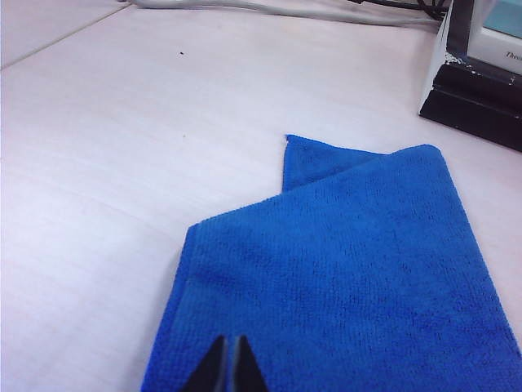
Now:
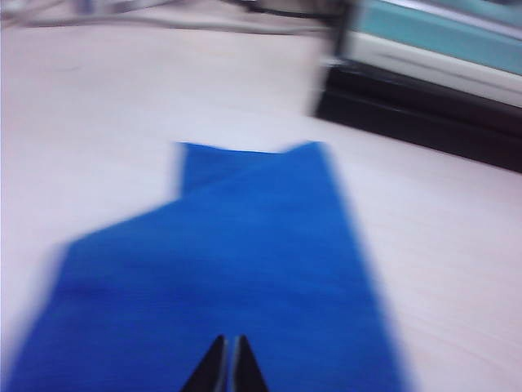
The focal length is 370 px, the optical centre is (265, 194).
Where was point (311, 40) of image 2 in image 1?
[416, 33]
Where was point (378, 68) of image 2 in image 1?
[497, 69]
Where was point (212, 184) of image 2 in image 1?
[323, 181]
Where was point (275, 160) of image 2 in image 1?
[385, 161]
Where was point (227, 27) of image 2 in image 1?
[327, 16]
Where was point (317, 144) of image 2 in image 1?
[426, 147]
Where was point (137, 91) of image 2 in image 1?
[245, 79]
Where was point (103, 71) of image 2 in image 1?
[212, 58]
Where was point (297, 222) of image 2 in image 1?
[411, 228]
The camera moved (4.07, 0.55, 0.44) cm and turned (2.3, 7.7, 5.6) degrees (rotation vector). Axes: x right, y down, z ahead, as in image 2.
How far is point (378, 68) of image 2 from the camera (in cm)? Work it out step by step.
In image 1: (497, 69)
Lens distortion: small
With the camera's turn undone = (497, 69) rotated by (-2.3, -7.7, -5.6) degrees = (419, 75)
Parallax in x = 419 - 378 = 41 px
Pixels from centre = 419 - 265 = 154 px
Depth = (focal length · move right - pixels from centre · move ahead) / parallax = (370 · 4.07 - 154 · 0.44) / 41 = (1505.9 - 67.76) / 41 = 1438.14 / 41 = 35.1 cm
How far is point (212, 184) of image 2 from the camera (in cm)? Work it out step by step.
In image 1: (323, 181)
Lens distortion: small
With the camera's turn undone = (323, 181) rotated by (-2.3, -7.7, -5.6) degrees = (272, 193)
Parallax in x = 272 - 212 = 60 px
Pixels from centre = 272 - 265 = 7 px
Depth = (focal length · move right - pixels from centre · move ahead) / parallax = (370 · 4.07 - 7 · 0.44) / 60 = (1505.9 - 3.08) / 60 = 1502.82 / 60 = 25.0 cm
